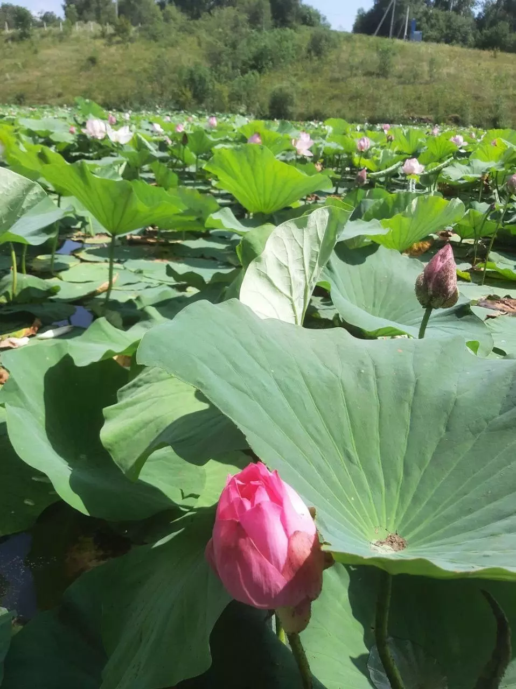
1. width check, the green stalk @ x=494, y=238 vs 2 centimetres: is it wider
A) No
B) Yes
A) No
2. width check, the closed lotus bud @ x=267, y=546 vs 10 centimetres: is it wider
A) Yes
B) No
B) No
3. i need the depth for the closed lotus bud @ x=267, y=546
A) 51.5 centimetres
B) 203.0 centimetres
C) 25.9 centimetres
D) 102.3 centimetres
A) 51.5 centimetres
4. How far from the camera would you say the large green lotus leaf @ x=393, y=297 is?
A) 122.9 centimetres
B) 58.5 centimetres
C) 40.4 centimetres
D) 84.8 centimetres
A) 122.9 centimetres
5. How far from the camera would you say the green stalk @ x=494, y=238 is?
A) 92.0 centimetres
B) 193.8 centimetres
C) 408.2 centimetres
B) 193.8 centimetres
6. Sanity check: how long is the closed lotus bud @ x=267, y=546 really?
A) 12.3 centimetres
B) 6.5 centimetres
A) 12.3 centimetres
